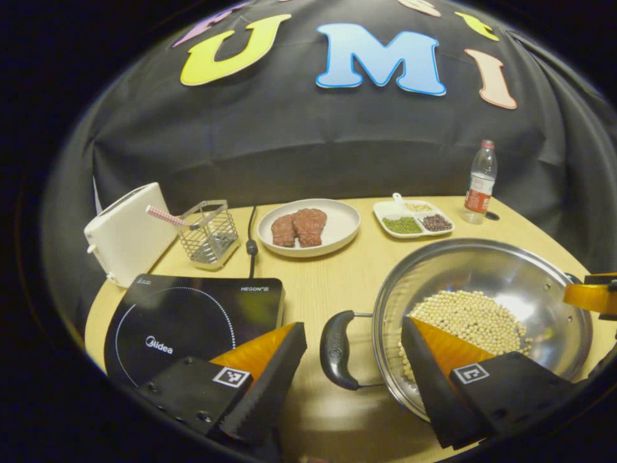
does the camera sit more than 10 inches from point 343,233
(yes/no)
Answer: yes
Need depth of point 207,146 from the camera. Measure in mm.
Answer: Looking through the camera, point 207,146 is about 493 millimeters away.
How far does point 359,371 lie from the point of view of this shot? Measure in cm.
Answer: Looking through the camera, point 359,371 is about 16.7 centimeters away.
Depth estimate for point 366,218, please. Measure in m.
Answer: The camera sees point 366,218 at a depth of 0.464 meters.
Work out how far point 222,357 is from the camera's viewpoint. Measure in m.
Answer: Point 222,357 lies at roughly 0.092 meters from the camera.
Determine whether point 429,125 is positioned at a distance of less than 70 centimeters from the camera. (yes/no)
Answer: yes
